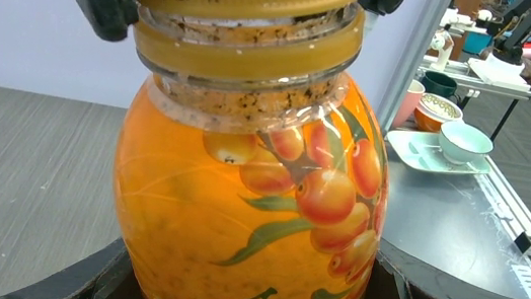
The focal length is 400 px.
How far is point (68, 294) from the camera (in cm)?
7.7
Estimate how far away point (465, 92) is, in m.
1.265
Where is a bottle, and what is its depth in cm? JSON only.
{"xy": [252, 189], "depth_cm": 7.0}
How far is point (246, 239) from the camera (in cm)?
7.2
